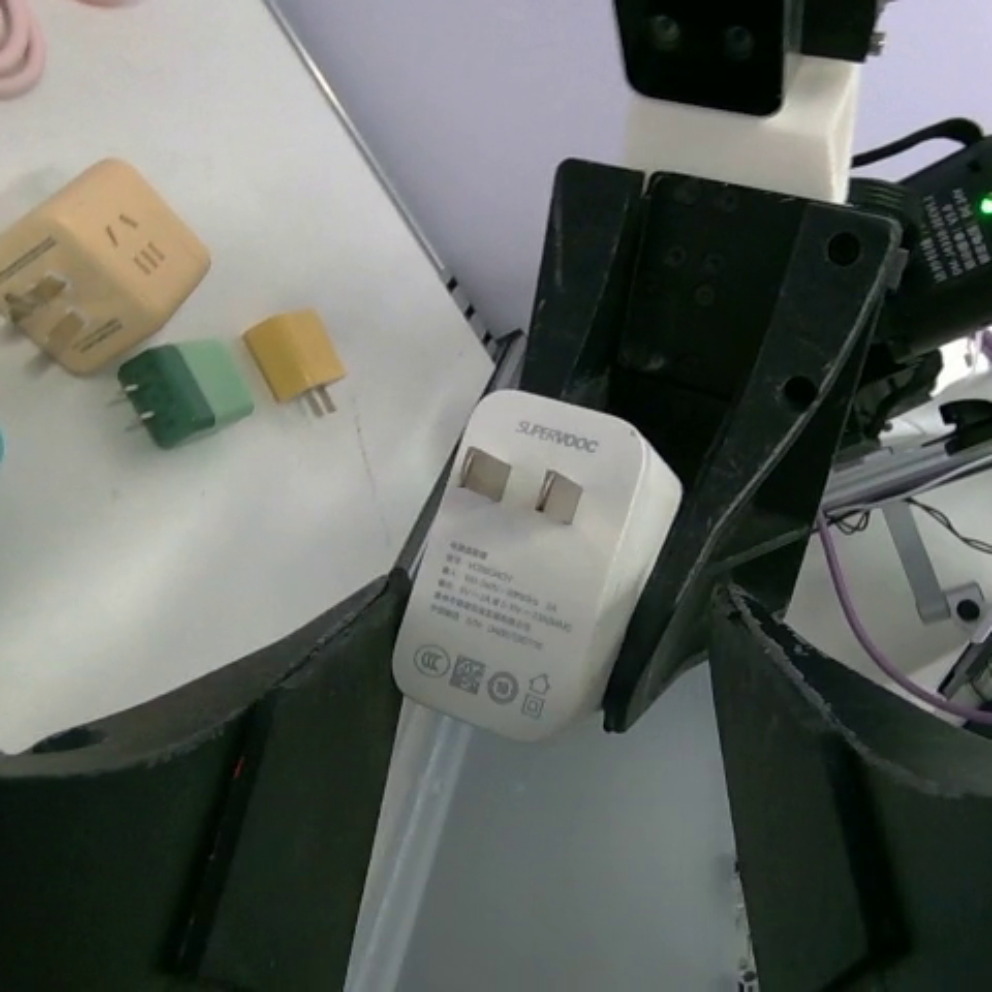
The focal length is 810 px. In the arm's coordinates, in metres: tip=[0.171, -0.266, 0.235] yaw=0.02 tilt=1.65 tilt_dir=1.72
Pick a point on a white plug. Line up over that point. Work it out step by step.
White plug: pixel (550, 525)
Going straight down, the gripper lands at: (560, 597)
Gap right in the picture: about -0.022 m
Gap up in the picture: about -0.008 m, after correcting for the viewing angle (in raw pixels, the point is above the landing spot)
Picture right, in the arm's axes = (cos(yaw), sin(yaw)) = (cos(0.02), sin(0.02)) = (1.000, 0.020)
Picture up, in the arm's axes = (-sin(yaw), cos(yaw)) = (-0.020, 1.000)
Move = gap right * picture right + gap up * picture up = -0.022 * (1.000, 0.020) + (-0.008) * (-0.020, 1.000) = (-0.022, -0.008) m
Goal = tip + move = (0.171, -0.266) + (-0.022, -0.008) = (0.149, -0.274) m
Length of the move = sqrt((-0.022)^2 + (-0.008)^2) = 0.023 m
Already lined up (within 0.02 m)? 0.023 >= 0.02, so no
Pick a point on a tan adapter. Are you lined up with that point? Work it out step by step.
Tan adapter: pixel (102, 263)
Going straight down, the gripper lands at: (560, 597)
Gap right in the picture: about -0.076 m
Gap up in the picture: about 0.182 m
Picture right, in the arm's axes = (cos(yaw), sin(yaw)) = (cos(0.02), sin(0.02)) = (1.000, 0.020)
Picture up, in the arm's axes = (-sin(yaw), cos(yaw)) = (-0.020, 1.000)
Move = gap right * picture right + gap up * picture up = -0.076 * (1.000, 0.020) + 0.182 * (-0.020, 1.000) = (-0.080, 0.180) m
Goal = tip + move = (0.171, -0.266) + (-0.080, 0.180) = (0.091, -0.086) m
Length of the move = sqrt((-0.080)^2 + 0.180^2) = 0.197 m
Lined up (within 0.02 m)? 0.197 >= 0.02, so no
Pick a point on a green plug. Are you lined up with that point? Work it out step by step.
Green plug: pixel (184, 387)
Going straight down, the gripper lands at: (560, 597)
Gap right in the picture: about -0.019 m
Gap up in the picture: about 0.194 m
Picture right, in the arm's axes = (cos(yaw), sin(yaw)) = (cos(0.02), sin(0.02)) = (1.000, 0.020)
Picture up, in the arm's axes = (-sin(yaw), cos(yaw)) = (-0.020, 1.000)
Move = gap right * picture right + gap up * picture up = -0.019 * (1.000, 0.020) + 0.194 * (-0.020, 1.000) = (-0.023, 0.194) m
Goal = tip + move = (0.171, -0.266) + (-0.023, 0.194) = (0.148, -0.072) m
Length of the move = sqrt((-0.023)^2 + 0.194^2) = 0.195 m
Lined up (within 0.02 m)? 0.195 >= 0.02, so no
